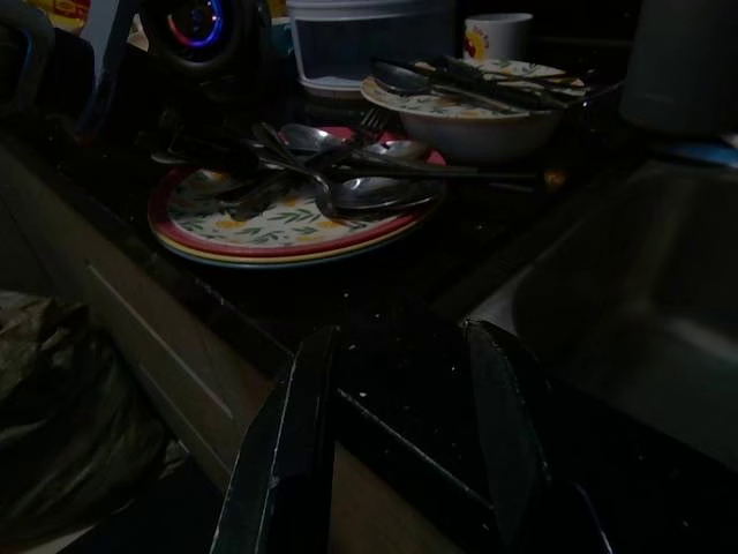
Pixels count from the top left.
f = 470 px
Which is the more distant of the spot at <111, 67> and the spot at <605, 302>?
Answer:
The spot at <605, 302>.
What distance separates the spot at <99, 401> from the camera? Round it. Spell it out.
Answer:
One hundred three centimetres.
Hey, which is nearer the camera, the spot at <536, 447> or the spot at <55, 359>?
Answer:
The spot at <536, 447>.
